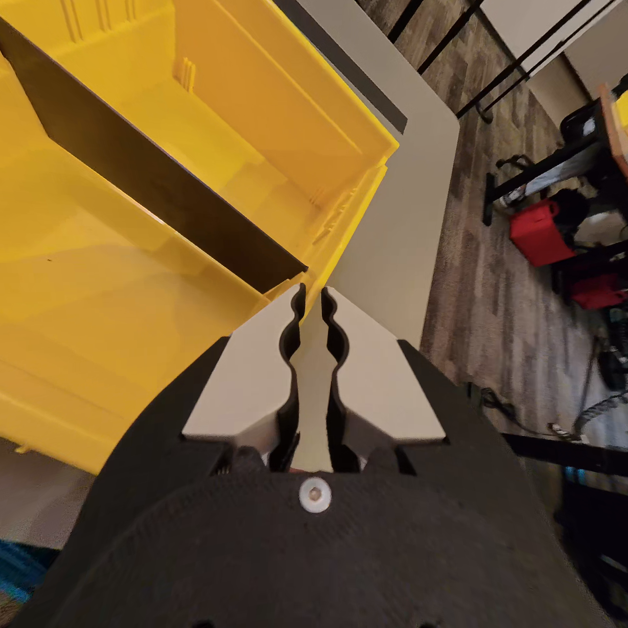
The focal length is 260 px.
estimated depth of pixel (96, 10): 0.16 meters
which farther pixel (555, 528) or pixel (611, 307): pixel (611, 307)
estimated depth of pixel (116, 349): 0.18 meters
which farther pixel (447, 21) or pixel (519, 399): pixel (447, 21)
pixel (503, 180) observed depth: 2.37 meters
